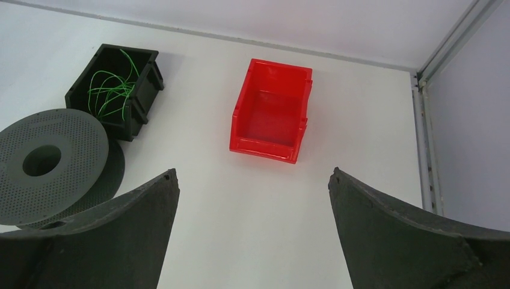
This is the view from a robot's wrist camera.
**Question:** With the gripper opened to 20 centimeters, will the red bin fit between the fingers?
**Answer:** yes

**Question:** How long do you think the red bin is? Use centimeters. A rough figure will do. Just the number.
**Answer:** 18

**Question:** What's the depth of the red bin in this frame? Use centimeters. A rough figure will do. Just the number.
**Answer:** 52

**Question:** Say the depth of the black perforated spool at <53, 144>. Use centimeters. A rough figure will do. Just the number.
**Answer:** 41

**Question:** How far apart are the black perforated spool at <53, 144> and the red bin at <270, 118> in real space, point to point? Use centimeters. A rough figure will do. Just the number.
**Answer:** 37

